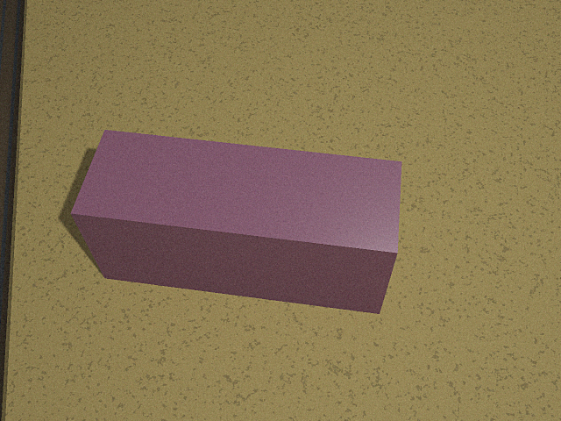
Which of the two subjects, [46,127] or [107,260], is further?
[46,127]

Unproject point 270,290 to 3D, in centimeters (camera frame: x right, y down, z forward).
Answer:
(-0.3, 2.7, 20.6)

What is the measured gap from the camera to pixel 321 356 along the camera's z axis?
0.656 ft

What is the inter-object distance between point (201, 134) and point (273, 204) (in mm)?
82

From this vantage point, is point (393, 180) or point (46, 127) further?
point (46, 127)

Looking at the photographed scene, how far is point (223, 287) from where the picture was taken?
0.684 feet

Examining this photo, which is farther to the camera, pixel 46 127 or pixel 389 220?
pixel 46 127

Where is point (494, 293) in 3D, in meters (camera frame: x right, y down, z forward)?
(0.074, 0.029, 0.212)

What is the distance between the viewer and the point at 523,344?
7.94 inches

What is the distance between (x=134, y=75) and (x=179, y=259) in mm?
113

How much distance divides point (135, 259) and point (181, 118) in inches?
3.15

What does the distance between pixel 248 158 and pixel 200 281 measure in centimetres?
4.6

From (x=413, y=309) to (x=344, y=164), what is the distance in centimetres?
5.7

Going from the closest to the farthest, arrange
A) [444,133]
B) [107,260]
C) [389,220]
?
[389,220]
[107,260]
[444,133]

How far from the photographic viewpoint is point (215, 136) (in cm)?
25.3

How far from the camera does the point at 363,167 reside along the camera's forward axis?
0.191 m

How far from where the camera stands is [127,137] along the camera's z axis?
19.9 cm

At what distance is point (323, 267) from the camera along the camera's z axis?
0.187 m

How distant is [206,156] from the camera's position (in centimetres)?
19.4

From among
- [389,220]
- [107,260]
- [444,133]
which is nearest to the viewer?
[389,220]

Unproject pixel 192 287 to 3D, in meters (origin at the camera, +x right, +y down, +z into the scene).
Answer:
(-0.031, 0.027, 0.212)

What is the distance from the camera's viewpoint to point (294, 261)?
187mm
